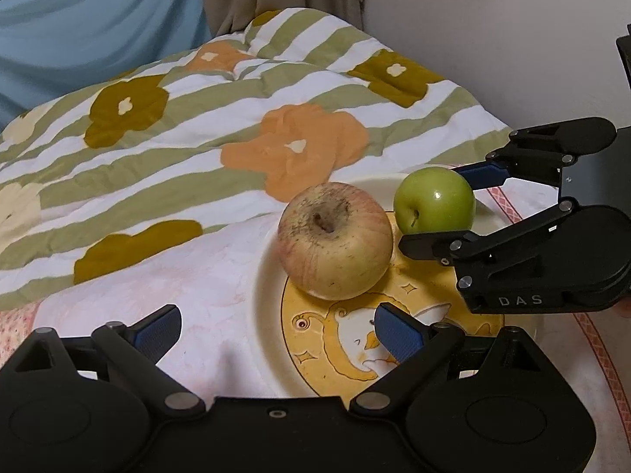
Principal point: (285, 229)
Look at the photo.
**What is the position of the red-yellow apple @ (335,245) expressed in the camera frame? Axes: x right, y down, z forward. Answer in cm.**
(3.1, 0.6, 17.4)

